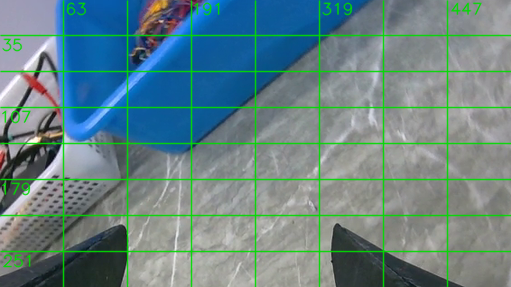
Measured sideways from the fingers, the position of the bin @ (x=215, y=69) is 19 mm left.
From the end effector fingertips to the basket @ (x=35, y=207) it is 356 mm.
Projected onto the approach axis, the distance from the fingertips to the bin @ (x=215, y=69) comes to 210 mm.
